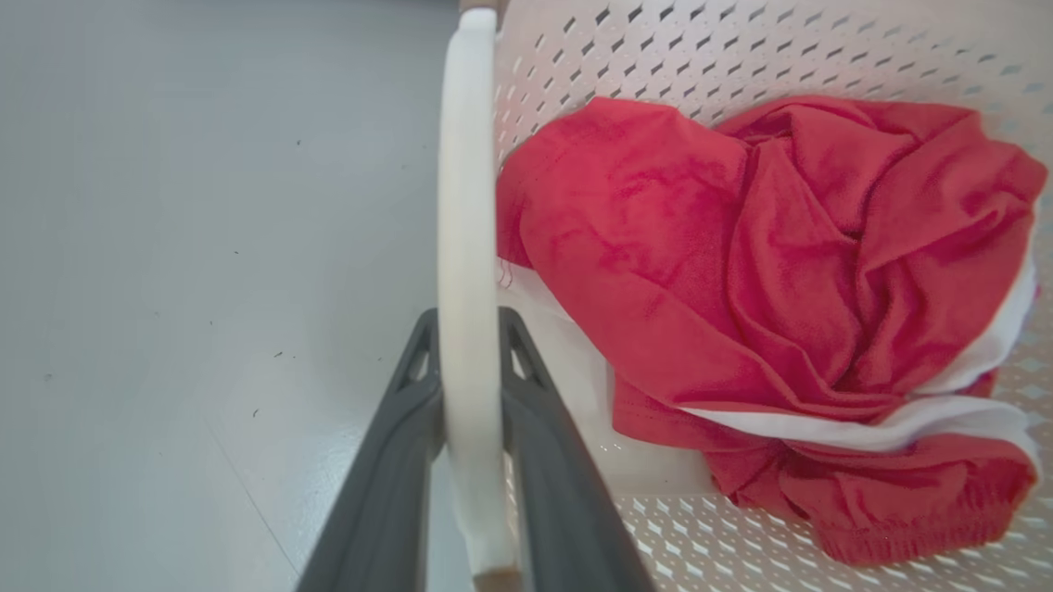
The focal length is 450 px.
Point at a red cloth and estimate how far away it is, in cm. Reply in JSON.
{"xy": [774, 255], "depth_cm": 19.5}
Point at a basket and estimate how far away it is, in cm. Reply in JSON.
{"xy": [708, 25], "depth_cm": 17.1}
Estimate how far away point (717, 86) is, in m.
0.205
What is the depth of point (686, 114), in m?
0.224
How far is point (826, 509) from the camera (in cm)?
16.9
